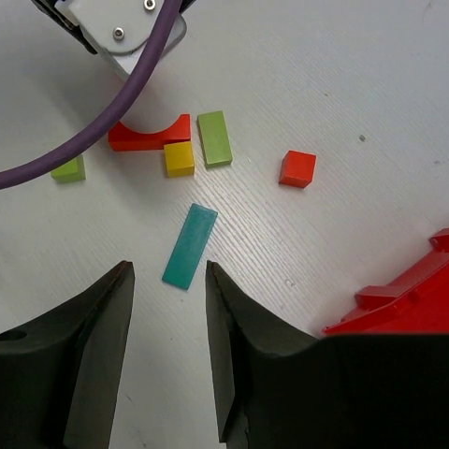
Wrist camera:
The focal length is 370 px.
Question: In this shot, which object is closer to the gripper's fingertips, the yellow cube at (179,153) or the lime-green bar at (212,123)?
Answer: the yellow cube

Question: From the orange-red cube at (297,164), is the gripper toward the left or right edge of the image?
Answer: left

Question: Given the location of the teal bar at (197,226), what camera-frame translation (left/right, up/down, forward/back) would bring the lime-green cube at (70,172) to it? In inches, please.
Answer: right 4.5 inches, down 1.9 inches and forward 0.2 inches

